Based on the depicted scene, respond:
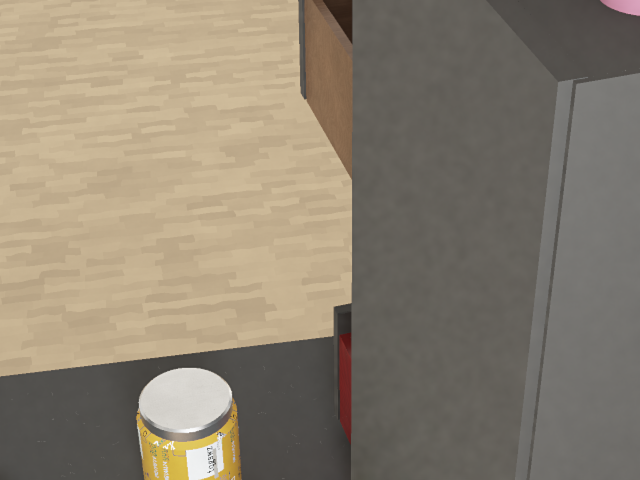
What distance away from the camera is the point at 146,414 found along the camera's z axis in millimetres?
1166

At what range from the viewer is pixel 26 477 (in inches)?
50.54

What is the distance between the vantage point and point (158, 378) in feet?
3.95

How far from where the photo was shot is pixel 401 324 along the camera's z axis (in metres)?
0.95

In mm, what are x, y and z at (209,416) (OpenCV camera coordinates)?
(-95, 152, 1164)

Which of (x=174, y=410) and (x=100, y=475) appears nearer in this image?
(x=174, y=410)

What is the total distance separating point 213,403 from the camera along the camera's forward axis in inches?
46.31

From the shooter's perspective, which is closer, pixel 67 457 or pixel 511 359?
pixel 511 359

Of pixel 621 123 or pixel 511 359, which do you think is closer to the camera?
pixel 621 123

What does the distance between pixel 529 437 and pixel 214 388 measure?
18.81 inches

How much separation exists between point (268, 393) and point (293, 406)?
3.2 cm

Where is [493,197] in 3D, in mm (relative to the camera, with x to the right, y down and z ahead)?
(94, -23, 731)

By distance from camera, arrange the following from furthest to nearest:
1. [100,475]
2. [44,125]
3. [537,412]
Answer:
[44,125] > [100,475] > [537,412]

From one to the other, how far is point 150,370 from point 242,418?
0.401ft

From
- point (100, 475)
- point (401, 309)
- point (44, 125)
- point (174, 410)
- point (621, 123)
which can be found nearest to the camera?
point (621, 123)

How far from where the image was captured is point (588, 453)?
782 mm

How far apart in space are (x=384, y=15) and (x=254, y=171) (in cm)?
202.3

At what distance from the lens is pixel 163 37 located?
3352mm

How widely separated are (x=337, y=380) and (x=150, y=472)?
20.3 cm

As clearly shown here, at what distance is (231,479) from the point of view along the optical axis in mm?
1211

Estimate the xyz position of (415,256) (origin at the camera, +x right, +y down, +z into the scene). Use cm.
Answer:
(6.3, 1.1, 89.0)

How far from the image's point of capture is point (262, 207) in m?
2.77

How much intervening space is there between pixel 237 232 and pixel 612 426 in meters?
1.96
